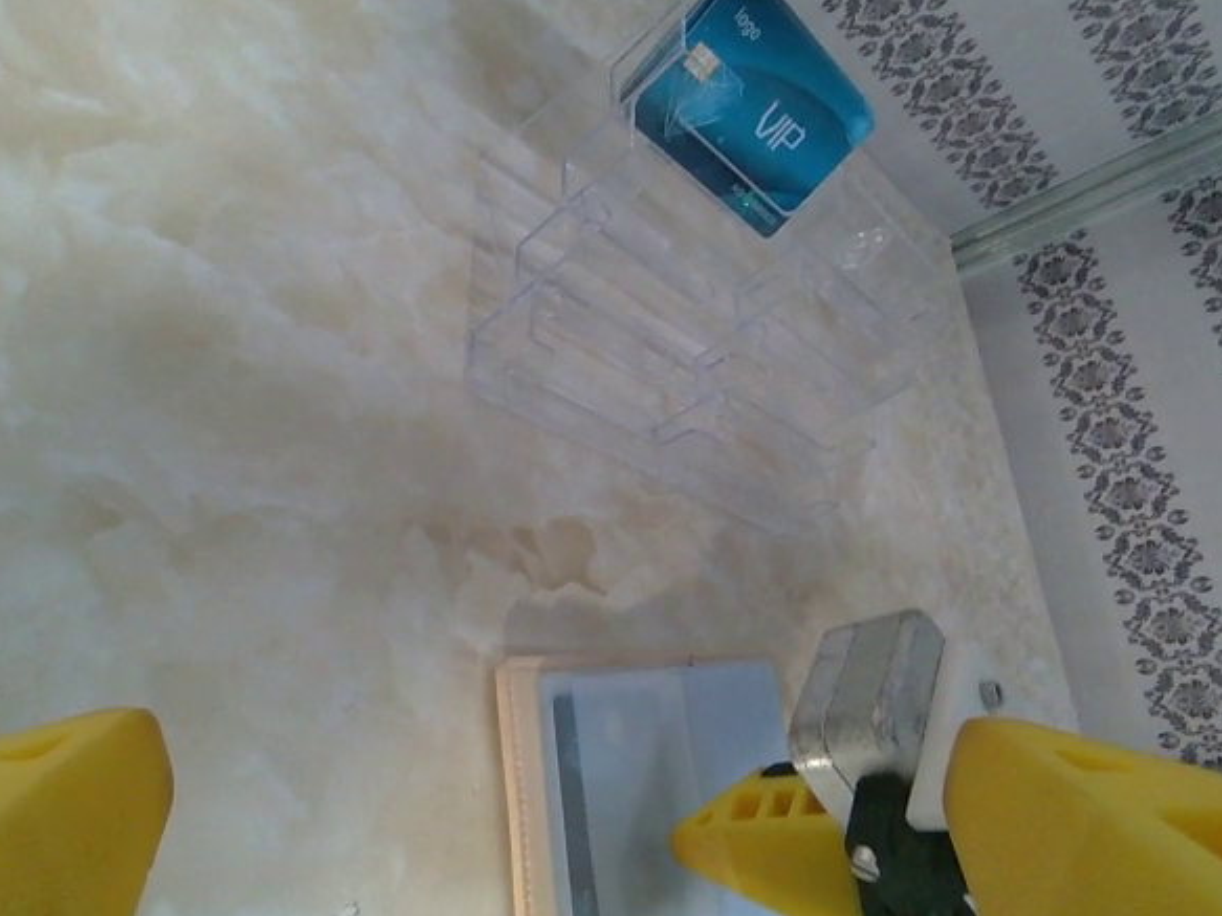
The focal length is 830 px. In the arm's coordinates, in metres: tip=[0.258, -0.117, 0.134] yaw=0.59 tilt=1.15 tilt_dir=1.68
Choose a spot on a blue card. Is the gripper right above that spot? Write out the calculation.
Blue card: pixel (757, 124)
Spot straight below the gripper: (131, 810)
Gap right in the picture ≈ 0.119 m
Gap up in the picture ≈ 0.219 m
Picture right, in the arm's axes = (cos(yaw), sin(yaw)) = (cos(0.59), sin(0.59)) = (0.831, 0.556)
Picture up, in the arm's axes = (-sin(yaw), cos(yaw)) = (-0.556, 0.831)
Move = gap right × picture right + gap up × picture up = 0.119 × (0.831, 0.556) + 0.219 × (-0.556, 0.831) = (-0.023, 0.248) m
New position = tip + move = (0.258, -0.117) + (-0.023, 0.248) = (0.235, 0.131) m
Length of the move = √((-0.023)² + 0.248²) = 0.249 m
Lined up (within 0.02 m)? 0.249 ≥ 0.02, so no
